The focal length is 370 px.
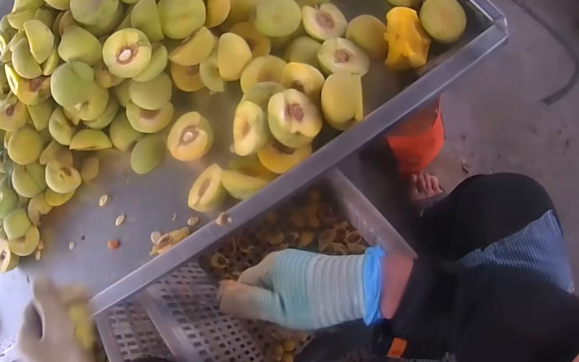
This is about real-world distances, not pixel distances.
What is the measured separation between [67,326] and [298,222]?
60.7 cm

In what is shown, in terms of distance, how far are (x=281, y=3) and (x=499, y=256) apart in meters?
0.352

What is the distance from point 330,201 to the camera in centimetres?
80.9

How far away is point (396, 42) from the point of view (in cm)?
39.7

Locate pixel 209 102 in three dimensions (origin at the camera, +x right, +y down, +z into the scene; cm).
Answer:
(-10.9, -11.1, 50.4)

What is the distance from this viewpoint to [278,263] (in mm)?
306

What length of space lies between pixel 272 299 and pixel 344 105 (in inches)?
7.91

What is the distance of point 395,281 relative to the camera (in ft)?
0.866

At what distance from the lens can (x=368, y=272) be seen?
10.62 inches

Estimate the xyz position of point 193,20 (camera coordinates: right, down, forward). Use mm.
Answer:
(-104, -192, 401)

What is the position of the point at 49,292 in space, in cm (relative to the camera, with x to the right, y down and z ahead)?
(-20.9, 10.0, 26.9)

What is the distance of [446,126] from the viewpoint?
2.789ft

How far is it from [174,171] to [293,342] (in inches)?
19.53

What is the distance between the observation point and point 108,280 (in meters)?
0.459

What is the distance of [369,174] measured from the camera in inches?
30.54

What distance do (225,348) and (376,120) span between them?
1.665 feet

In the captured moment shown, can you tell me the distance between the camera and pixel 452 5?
15.11 inches
